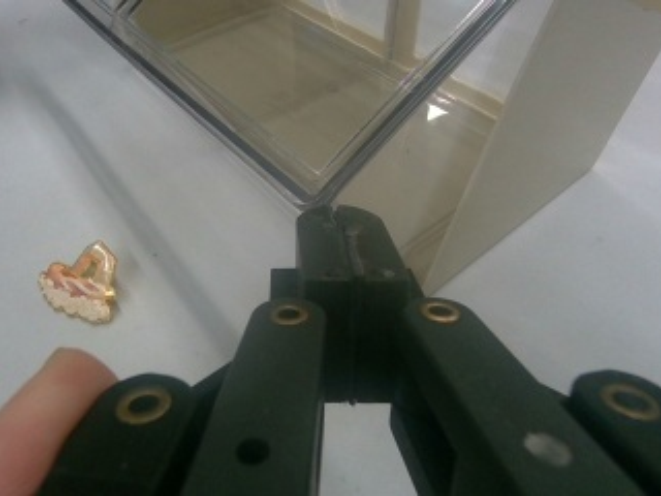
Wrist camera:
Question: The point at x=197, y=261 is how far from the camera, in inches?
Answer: The depth is 7.5 inches.

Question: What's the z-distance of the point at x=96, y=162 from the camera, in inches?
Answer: It's roughly 9.1 inches from the lens.

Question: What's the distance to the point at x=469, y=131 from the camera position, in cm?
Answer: The camera is 24.4 centimetres from the point at x=469, y=131.

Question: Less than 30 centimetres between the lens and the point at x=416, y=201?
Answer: yep

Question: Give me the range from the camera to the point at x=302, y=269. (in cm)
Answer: About 8.7 centimetres from the camera.

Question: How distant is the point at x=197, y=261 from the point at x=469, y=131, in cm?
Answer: 15.8 centimetres or so.

